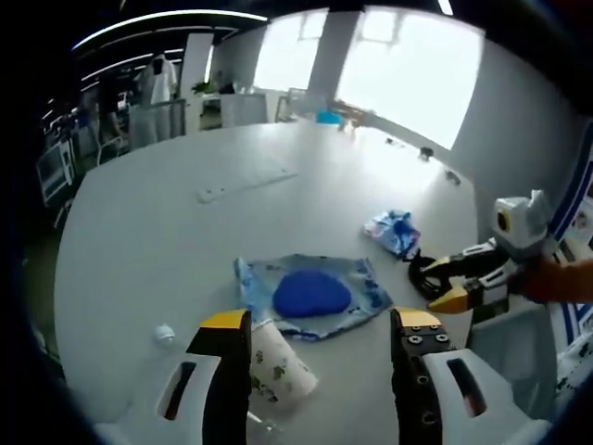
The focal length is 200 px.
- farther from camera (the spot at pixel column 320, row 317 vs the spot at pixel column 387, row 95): spot at pixel column 387, row 95
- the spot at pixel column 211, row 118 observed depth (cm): 331
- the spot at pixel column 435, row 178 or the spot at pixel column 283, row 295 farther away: spot at pixel column 435, row 178
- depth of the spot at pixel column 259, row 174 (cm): 51
